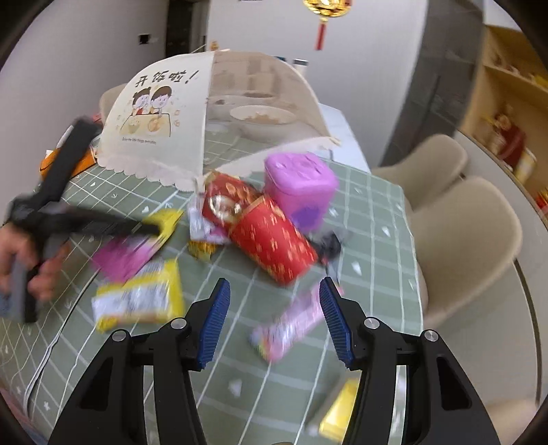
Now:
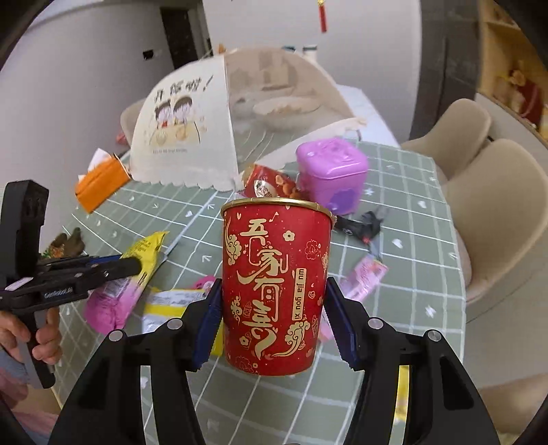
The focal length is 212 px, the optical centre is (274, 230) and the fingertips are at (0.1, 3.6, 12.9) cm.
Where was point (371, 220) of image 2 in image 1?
[332, 242]
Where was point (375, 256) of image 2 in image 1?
[332, 278]
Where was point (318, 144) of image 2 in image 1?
[289, 158]
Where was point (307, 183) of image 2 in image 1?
[271, 195]
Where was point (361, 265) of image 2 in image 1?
[317, 286]
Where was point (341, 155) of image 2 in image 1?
[311, 171]
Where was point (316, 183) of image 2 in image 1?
[281, 196]
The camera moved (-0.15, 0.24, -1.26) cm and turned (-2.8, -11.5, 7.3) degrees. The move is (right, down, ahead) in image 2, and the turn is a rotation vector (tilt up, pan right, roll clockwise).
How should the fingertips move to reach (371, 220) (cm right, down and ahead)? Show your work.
Match in image 1: (332, 242)
Lens distortion: too large to triangulate
Depth by eye ≈ 26.4 cm
Right of the camera ≈ 13.1 cm
Down from the camera ≈ -1.4 cm
Offset = (right, down, depth) - fingertips = (13.1, -1.4, 26.4) - (0.1, 3.6, 12.9) = (13.0, -5.0, 13.5) cm
Between the fingers? no
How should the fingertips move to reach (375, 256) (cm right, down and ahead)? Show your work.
Match in image 1: (332, 278)
Lens distortion: too large to triangulate
Depth by eye ≈ 25.1 cm
Right of the camera ≈ 13.1 cm
Down from the camera ≈ 3.3 cm
Offset = (right, down, depth) - fingertips = (13.1, 3.3, 25.1) - (0.1, 3.6, 12.9) = (13.0, -0.3, 12.2) cm
Between the fingers? no
